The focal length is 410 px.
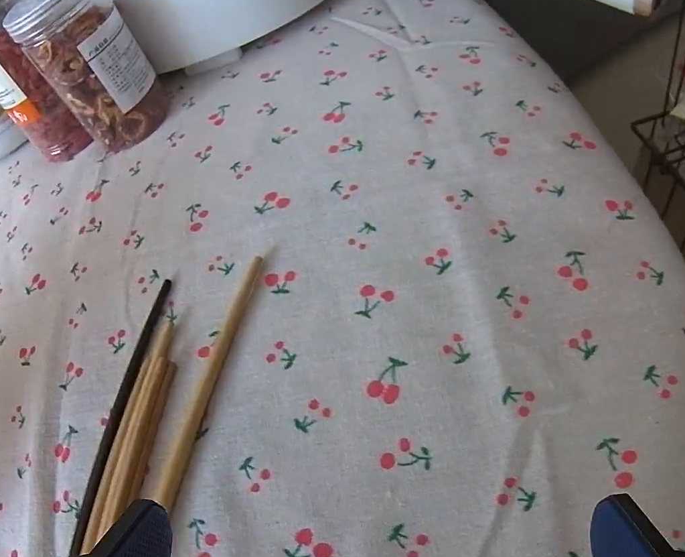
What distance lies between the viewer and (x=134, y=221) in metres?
0.253

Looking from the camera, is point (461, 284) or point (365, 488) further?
point (461, 284)

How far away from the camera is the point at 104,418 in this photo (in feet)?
0.642

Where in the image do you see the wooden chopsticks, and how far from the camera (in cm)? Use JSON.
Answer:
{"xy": [207, 381], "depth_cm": 18.8}

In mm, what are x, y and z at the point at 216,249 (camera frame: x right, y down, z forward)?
(-59, -14, 227)

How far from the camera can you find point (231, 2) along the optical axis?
0.268m

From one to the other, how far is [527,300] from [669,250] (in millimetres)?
70

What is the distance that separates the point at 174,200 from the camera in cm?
25.3

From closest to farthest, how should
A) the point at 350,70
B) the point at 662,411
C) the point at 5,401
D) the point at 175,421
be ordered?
the point at 662,411
the point at 175,421
the point at 5,401
the point at 350,70

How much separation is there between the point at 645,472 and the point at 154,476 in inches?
7.19

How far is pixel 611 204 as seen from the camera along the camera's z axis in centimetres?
19.3

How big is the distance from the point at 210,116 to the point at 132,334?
0.142 metres

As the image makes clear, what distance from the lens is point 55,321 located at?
23.2 centimetres

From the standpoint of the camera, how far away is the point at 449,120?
0.783 feet

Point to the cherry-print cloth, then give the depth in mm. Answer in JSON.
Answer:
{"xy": [448, 301], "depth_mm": 187}

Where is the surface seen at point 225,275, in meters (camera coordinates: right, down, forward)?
(-0.052, -0.002, 0.219)

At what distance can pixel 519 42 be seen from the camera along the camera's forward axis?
26.9 cm

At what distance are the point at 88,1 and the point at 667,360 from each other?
321mm

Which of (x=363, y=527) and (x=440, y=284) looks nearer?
(x=363, y=527)
